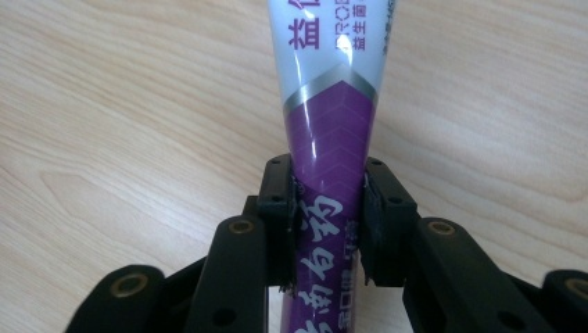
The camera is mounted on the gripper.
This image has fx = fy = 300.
**Question:** Estimate how far from the lens the purple-and-white toothpaste tube seen at (x=326, y=104) is.
[A] 15 centimeters
[B] 8 centimeters
[C] 4 centimeters
**Answer:** B

**Question:** Tell me how far it is between pixel (x=470, y=132) and the purple-and-white toothpaste tube seen at (x=326, y=104).
[A] 12 centimeters
[B] 7 centimeters
[C] 4 centimeters
**Answer:** A

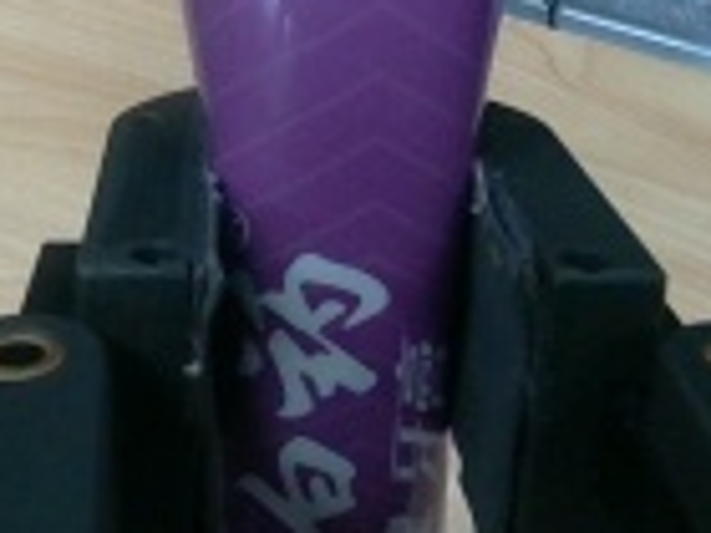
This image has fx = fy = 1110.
**Question:** Estimate how far from the lens the glossy white-and-purple plastic toothpaste tube seen at (x=332, y=7) is.
[A] 14 centimeters
[B] 8 centimeters
[C] 4 centimeters
**Answer:** B

**Question:** Tell me how far it is between pixel (x=662, y=332) and pixel (x=393, y=63). Roughly is fine.
**Answer:** 3 centimeters

